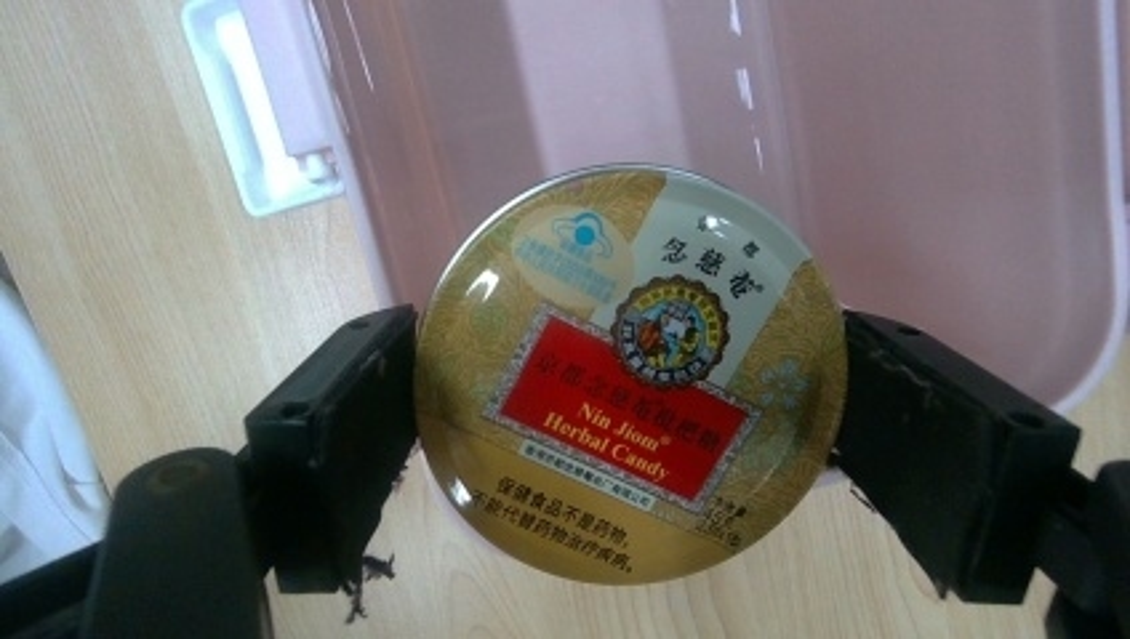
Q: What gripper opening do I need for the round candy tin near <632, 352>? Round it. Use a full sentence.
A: The real width of the round candy tin near <632, 352> is roughly 6cm.
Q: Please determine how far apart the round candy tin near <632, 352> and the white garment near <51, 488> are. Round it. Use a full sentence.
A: A string stretched from the round candy tin near <632, 352> to the white garment near <51, 488> would measure 34cm.
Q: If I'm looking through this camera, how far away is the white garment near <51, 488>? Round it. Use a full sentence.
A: In camera coordinates, the white garment near <51, 488> has a depth of 28cm.
